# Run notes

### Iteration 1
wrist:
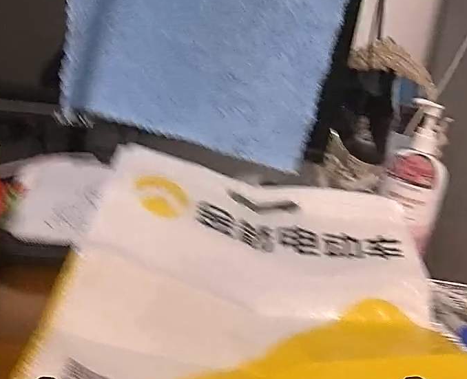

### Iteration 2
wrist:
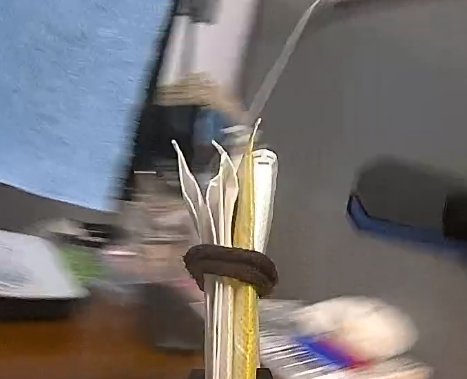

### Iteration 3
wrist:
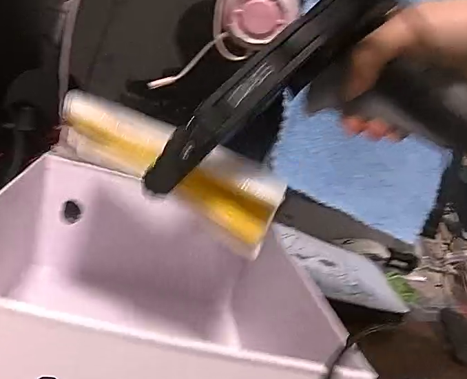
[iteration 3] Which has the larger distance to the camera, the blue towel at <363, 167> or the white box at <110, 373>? I think the blue towel.
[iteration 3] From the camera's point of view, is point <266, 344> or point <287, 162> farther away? The farther one is point <287, 162>.
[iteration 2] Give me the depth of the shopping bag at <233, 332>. I'd say 4.9 inches.
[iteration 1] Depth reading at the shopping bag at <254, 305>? Depth: 15.3 inches.
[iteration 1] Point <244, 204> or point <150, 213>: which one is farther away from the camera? Point <244, 204> is farther.
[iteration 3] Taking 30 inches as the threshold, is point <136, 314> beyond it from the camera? No.
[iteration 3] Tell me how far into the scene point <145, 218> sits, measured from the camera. I'd estimate 18.6 inches.
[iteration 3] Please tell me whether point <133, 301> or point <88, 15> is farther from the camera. Point <88, 15> is further away.
